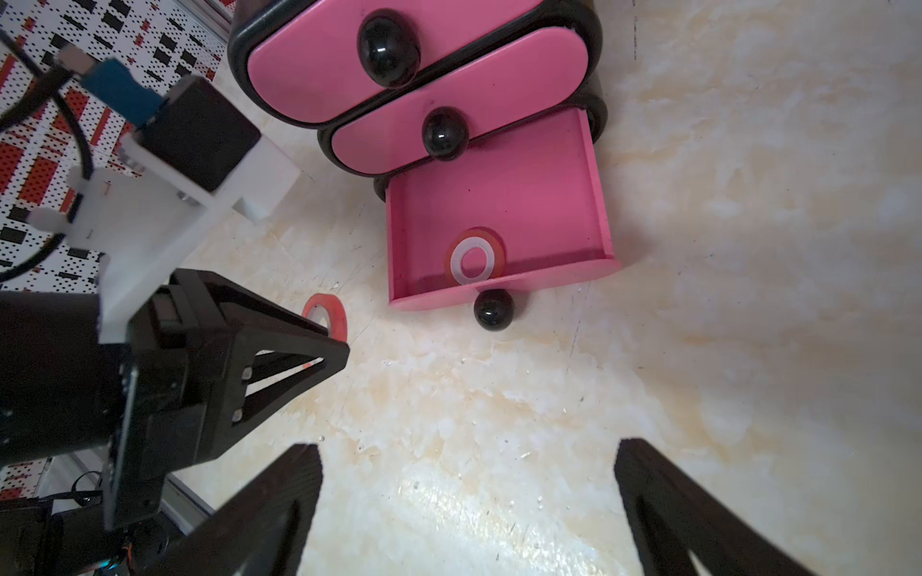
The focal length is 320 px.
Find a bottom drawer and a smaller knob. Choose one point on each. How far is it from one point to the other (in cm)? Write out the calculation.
Bottom drawer: at (520, 188), depth ≈ 27.9 cm
Smaller knob: at (446, 135), depth ≈ 21.0 cm
Offset across the image ≈ 6.2 cm
Depth offset = 27.9 - 21.0 = 6.9 cm
Distance = √(offset across the image² + depth offset²) = √(6.2² + 6.9²) = 9.3 cm
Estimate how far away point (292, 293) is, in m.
0.383
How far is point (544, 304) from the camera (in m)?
0.255
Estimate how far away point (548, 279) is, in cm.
23.7
